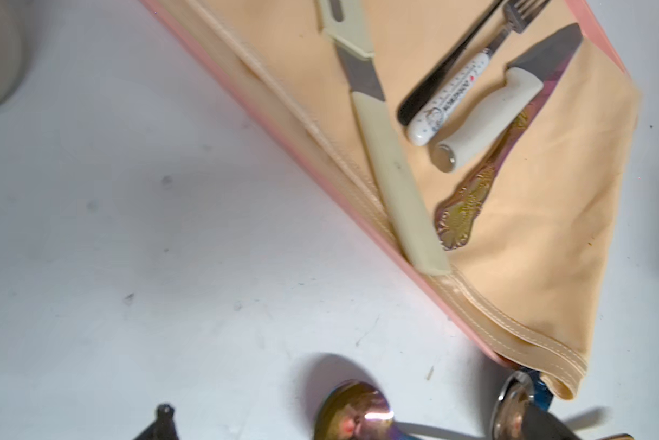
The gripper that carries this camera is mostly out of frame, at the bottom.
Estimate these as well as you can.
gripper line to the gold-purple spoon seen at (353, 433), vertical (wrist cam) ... down by 6.9 cm
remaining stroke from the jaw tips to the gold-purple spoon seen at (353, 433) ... 4.6 cm
